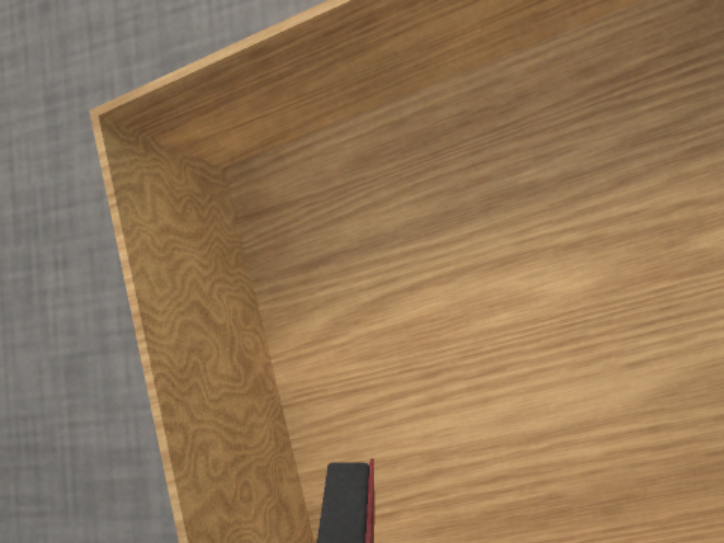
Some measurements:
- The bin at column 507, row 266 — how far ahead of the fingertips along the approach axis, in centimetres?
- 12.4 centimetres
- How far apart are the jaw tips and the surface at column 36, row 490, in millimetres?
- 292 millimetres
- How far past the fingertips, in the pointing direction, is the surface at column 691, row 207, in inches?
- 4.6 inches
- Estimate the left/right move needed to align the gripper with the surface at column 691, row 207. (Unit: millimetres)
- right by 72 millimetres
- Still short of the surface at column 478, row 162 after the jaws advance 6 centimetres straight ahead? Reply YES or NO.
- YES
